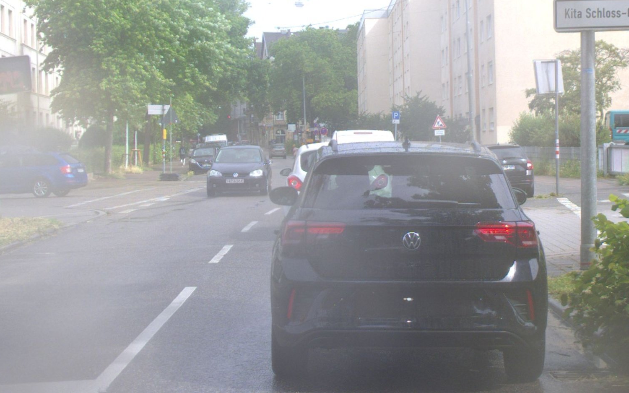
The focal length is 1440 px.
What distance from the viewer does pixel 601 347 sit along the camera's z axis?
31.9 ft

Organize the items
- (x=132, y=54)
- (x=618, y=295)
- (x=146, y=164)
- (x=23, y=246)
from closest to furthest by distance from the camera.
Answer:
(x=618, y=295)
(x=23, y=246)
(x=132, y=54)
(x=146, y=164)

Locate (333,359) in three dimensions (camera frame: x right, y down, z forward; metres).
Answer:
(0.12, 0.98, 8.72)

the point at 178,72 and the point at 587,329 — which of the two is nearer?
the point at 587,329

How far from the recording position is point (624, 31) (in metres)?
15.4

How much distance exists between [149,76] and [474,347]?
56.8 metres

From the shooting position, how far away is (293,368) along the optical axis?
28.8 ft

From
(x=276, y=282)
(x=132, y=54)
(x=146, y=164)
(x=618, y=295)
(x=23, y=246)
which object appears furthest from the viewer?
(x=146, y=164)

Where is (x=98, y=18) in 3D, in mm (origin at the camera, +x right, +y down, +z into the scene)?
(-9665, -7930, 64279)

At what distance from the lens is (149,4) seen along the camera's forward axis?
64.1 m

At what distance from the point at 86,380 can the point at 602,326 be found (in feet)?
11.3

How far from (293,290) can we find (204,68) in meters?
57.7

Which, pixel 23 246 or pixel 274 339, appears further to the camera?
pixel 23 246

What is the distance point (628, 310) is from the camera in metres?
9.67

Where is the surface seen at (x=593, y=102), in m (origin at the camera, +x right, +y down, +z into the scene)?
(10.53, -3.52, 54.05)

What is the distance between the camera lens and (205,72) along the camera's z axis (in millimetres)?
65898

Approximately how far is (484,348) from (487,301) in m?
0.44

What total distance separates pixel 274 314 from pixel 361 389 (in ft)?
2.31

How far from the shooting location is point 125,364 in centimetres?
1000

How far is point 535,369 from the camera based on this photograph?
8.70 meters

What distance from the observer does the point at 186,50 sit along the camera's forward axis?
6609 centimetres

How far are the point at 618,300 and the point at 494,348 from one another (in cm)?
149

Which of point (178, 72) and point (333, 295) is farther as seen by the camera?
point (178, 72)
